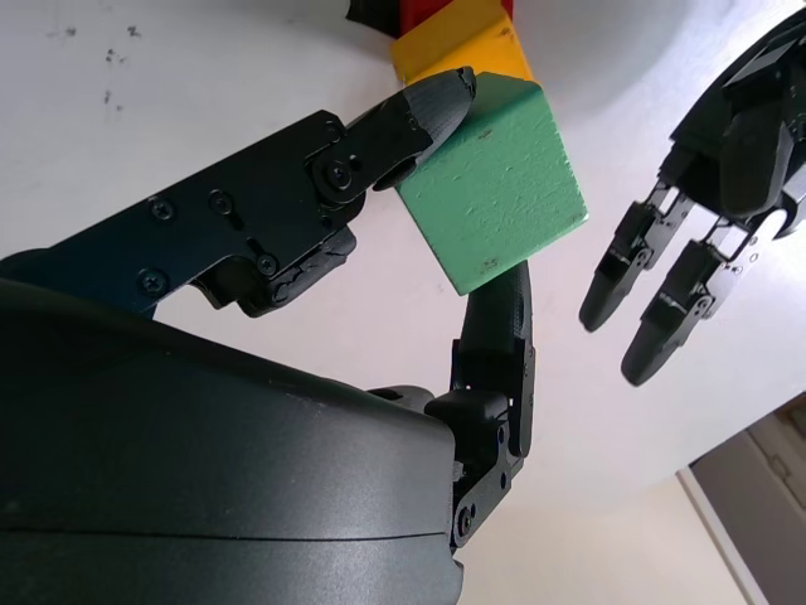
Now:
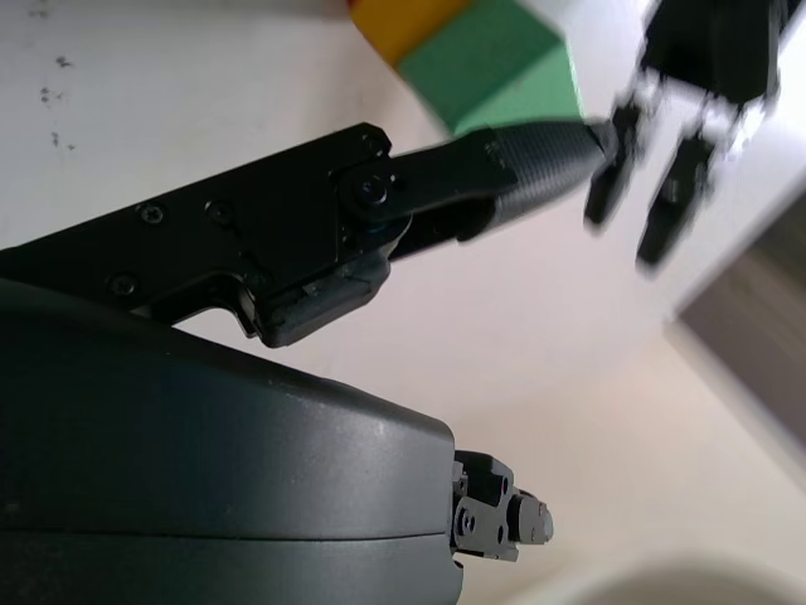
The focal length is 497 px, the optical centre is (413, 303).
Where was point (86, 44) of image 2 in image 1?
[157, 22]
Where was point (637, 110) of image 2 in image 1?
[653, 209]
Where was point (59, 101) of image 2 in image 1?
[121, 64]
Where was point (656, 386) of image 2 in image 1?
[655, 537]
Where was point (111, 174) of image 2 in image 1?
[147, 143]
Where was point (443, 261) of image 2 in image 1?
[447, 325]
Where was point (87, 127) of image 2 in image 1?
[138, 94]
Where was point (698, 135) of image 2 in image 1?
[707, 239]
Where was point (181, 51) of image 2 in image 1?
[239, 49]
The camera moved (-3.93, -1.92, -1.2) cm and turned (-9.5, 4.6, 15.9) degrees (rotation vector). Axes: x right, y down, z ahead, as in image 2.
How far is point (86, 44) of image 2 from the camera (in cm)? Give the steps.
Match in image 1: (157, 22)
Lens distortion: small
Without the rotation = (157, 22) rotated by (9.5, -4.6, -15.9) degrees = (-20, -13)
Parallax in x = -20 - 86 = -106 px
Pixels from centre = -20 - 413 = -433 px
Depth = (focal length * move right - pixels from centre * move ahead) / parallax = (497 * (-3.93) - (-433) * (-1.2)) / (-106) = (-1953.21 - 519.6) / (-106) = -2472.81 / (-106) = 23.3 cm
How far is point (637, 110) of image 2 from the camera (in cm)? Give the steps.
Match in image 1: (653, 209)
Lens distortion: small
Without the rotation = (653, 209) rotated by (9.5, -4.6, -15.9) degrees = (571, 66)
Parallax in x = 571 - 637 = -66 px
Pixels from centre = 571 - 413 = 158 px
Depth = (focal length * move right - pixels from centre * move ahead) / parallax = (497 * (-3.93) - 158 * (-1.2)) / (-66) = (-1953.21 - (-189.6)) / (-66) = -1763.61 / (-66) = 26.7 cm
